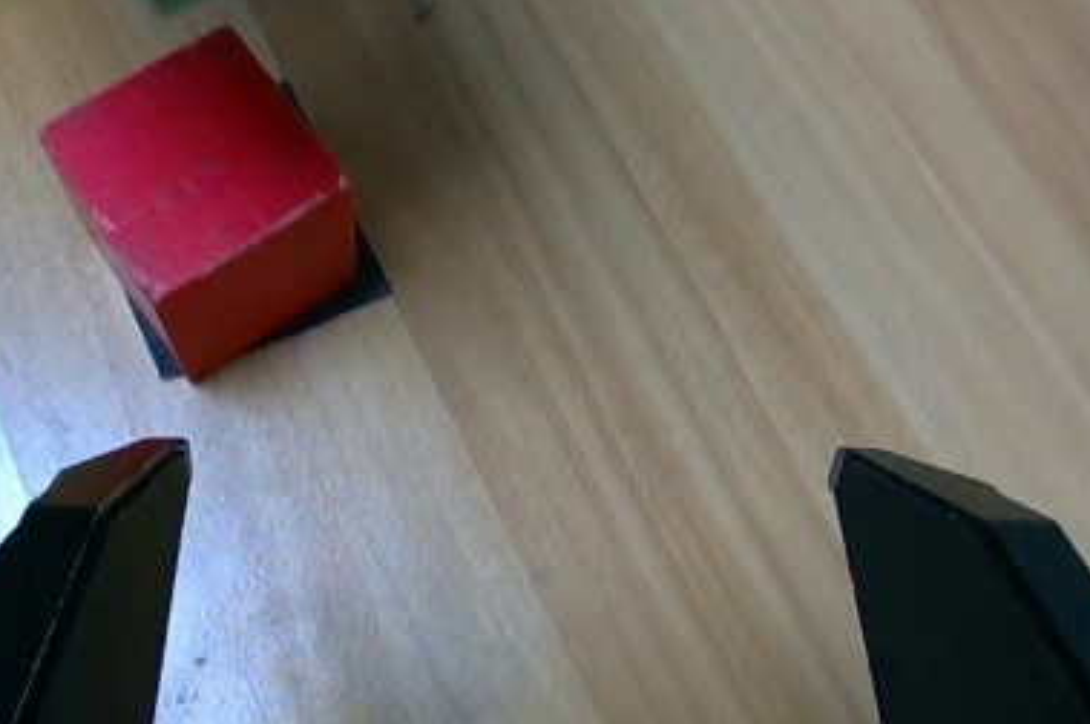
* **gripper opening for the red block:** 4.0 centimeters.
* **the red block z-depth:** 19.3 centimeters.
